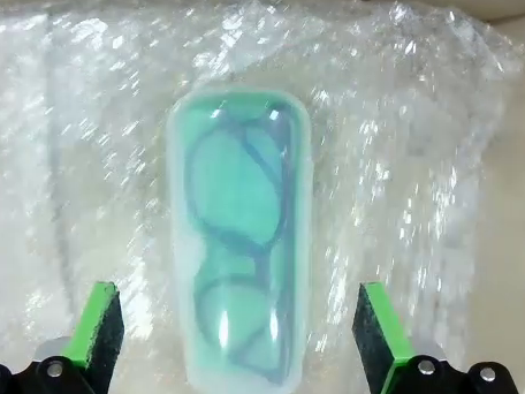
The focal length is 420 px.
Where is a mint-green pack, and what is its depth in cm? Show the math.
Pixel: (241, 251)
Endpoints: (174, 248), (307, 248)
Apparent span = 307 - 174 = 133 px
Actual span: about 6.5 cm
Depth = focal length * actual span / apparent span = 420 * 6.5 / 133 = 20.5 cm
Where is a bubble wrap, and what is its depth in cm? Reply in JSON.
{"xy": [17, 135], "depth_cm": 19.5}
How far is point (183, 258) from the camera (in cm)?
20.2
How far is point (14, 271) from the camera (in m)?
0.214
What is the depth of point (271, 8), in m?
0.172
